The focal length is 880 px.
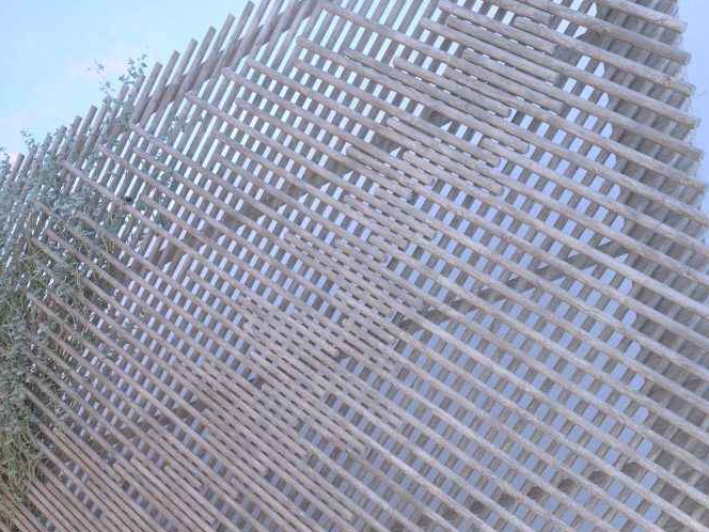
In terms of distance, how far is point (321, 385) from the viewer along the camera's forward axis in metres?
3.70

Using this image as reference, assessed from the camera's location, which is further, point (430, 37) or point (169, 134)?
point (169, 134)

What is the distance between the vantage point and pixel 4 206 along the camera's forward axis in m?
5.28

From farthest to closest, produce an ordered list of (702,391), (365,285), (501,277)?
(365,285), (501,277), (702,391)

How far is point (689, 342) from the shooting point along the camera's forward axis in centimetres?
307

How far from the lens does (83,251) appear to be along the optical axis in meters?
4.90

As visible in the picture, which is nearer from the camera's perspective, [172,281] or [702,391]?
[702,391]

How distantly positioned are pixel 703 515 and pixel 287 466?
1634mm

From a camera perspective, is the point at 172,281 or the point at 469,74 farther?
the point at 172,281

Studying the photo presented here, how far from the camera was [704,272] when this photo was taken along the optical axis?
3123mm

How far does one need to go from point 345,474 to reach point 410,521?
1.18ft

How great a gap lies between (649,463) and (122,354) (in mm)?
2561

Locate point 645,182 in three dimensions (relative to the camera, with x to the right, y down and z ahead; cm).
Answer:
(99, -26, 340)

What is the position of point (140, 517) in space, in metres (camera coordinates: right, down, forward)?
(-0.99, 1.05, 3.98)

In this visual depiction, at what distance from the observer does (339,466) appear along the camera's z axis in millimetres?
3502

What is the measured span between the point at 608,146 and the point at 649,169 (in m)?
0.18

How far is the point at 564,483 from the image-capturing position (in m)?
3.10

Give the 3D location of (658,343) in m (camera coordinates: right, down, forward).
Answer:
(0.99, 0.23, 3.03)

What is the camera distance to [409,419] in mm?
3411

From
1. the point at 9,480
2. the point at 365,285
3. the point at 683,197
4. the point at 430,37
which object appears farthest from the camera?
the point at 9,480

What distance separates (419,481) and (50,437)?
6.95ft

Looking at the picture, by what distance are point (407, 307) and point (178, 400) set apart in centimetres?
116

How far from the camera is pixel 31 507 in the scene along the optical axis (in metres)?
4.47
